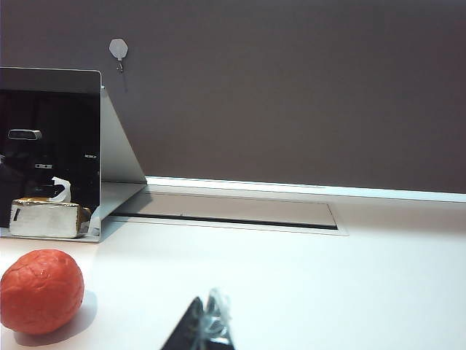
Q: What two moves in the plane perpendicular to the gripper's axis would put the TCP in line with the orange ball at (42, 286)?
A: Left: 16.1 cm, down: 14.9 cm
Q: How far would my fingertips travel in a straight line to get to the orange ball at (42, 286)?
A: About 25.4 cm
